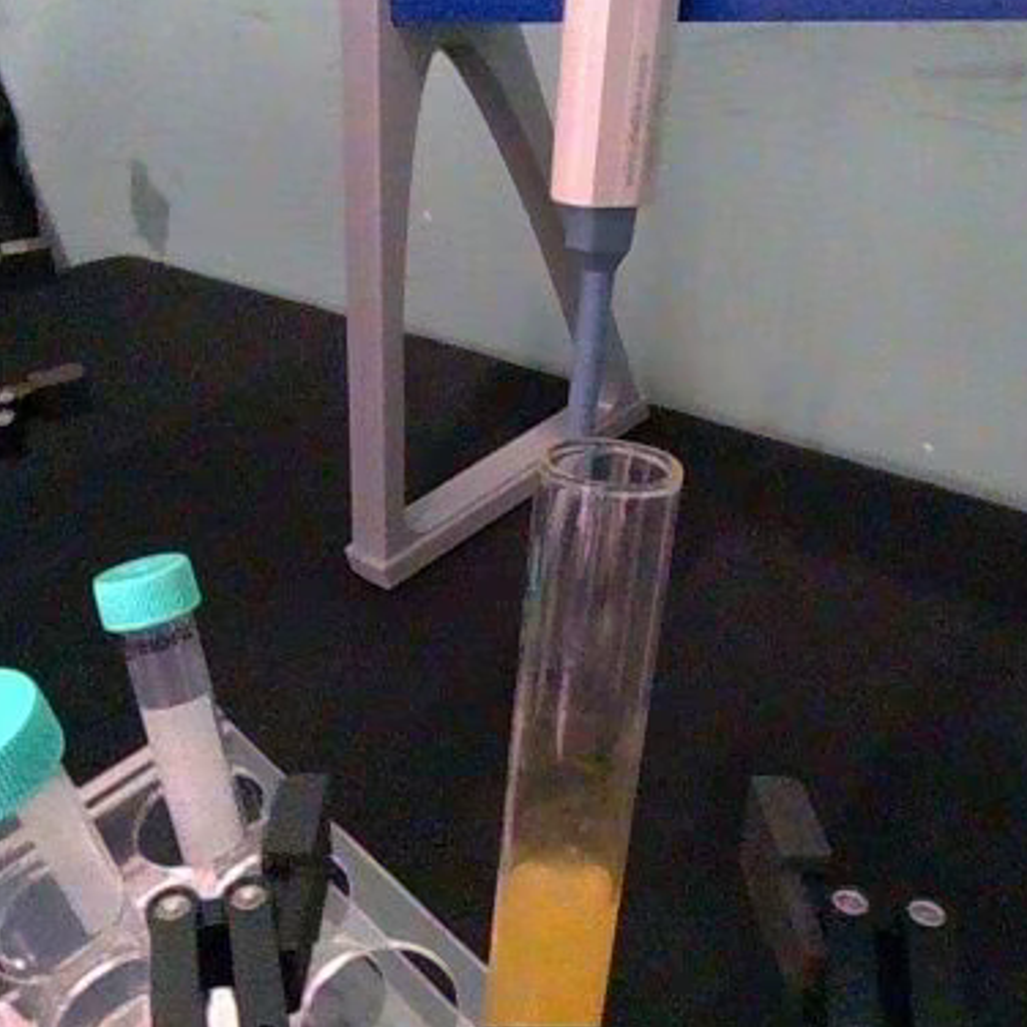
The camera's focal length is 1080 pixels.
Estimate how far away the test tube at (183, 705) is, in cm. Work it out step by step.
True size ≈ 7.1 cm
Edges: (135, 562), (233, 854)
Size in pixels = √((233 − 135)² + (854 − 562)²) = 308 px
Depth = focal length × true size ÷ size in pixels = 1080 × 7.1 ÷ 308 = 24.9 cm
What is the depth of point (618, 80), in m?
0.264
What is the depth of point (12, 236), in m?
0.975
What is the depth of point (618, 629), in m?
0.132
